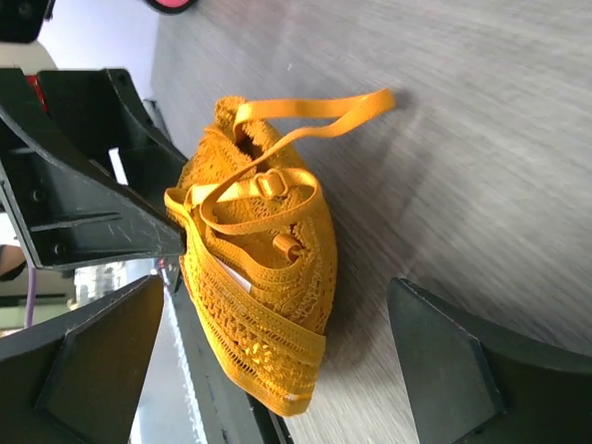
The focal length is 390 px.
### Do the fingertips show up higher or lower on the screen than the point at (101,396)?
Higher.

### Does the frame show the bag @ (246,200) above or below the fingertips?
Above.

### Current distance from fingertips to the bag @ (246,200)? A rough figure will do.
About 4 centimetres.

